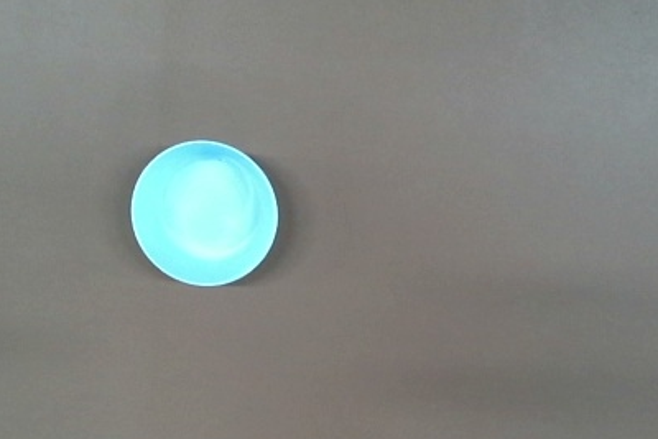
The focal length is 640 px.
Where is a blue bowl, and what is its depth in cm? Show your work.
Position in the image: (201, 199)
Edge pixels: (130, 212), (277, 212)
Apparent size = 277 - 130 = 147 px
Physical size ≈ 12.1 cm
Depth = focal length * physical size / apparent size = 640 * 12.1 / 147 = 52.7 cm
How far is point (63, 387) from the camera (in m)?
0.607
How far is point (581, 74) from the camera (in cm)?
54.0
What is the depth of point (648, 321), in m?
0.604
